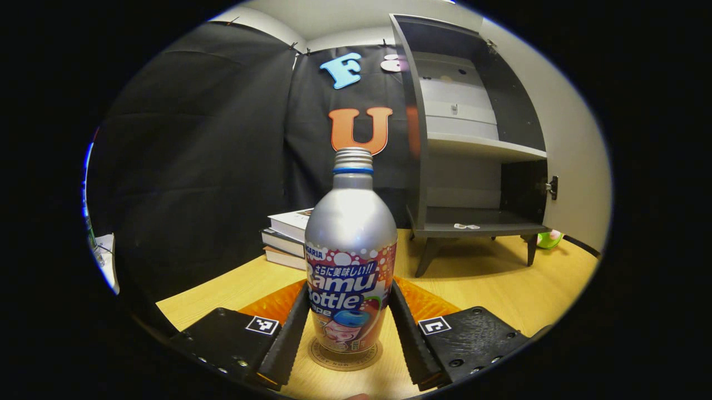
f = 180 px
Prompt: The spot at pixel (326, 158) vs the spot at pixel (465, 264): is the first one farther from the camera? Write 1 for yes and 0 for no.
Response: 1

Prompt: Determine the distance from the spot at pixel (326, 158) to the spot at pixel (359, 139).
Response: 18.7cm.

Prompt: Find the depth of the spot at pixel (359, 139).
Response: 77.5cm.

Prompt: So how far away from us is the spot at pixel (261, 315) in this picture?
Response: 7.3cm.

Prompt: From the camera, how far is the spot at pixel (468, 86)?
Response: 45.2cm.

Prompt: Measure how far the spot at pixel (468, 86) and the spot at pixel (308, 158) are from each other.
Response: 81.9cm.

